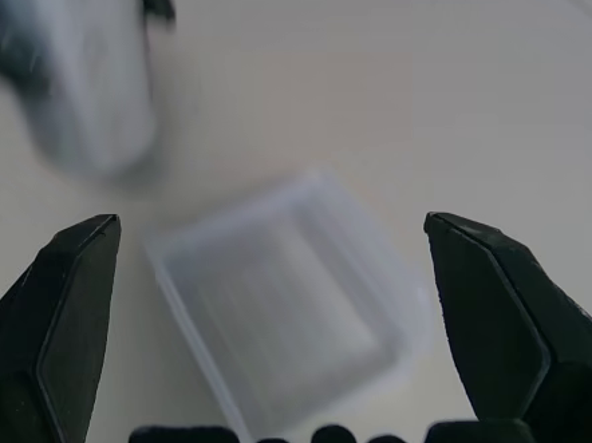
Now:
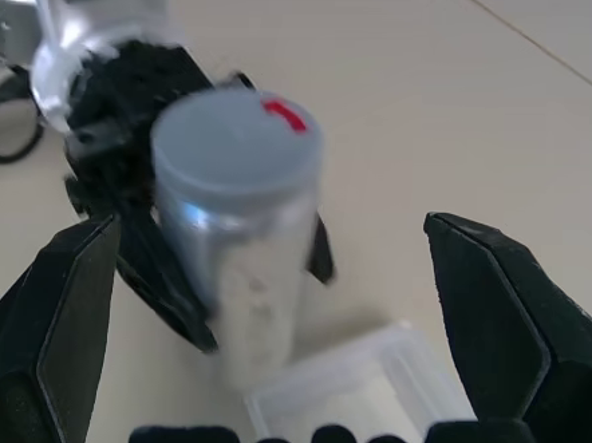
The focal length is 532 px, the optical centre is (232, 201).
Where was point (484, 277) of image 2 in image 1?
on the gripper
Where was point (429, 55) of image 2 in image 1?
out of view
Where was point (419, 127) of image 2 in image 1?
[319, 1]
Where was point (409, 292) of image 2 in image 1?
[301, 150]
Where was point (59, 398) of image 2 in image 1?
on the gripper
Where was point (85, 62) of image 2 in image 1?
out of view
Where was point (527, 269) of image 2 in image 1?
on the gripper
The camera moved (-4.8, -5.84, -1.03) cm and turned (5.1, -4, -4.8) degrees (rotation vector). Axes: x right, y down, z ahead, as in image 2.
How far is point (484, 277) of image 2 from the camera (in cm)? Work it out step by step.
Same point in image 1: it moves with the camera, so can't triangulate
Estimated depth: about 9.7 cm
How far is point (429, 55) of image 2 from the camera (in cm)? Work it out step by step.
Same point in image 1: out of view, so can't triangulate
Estimated depth: about 56.0 cm
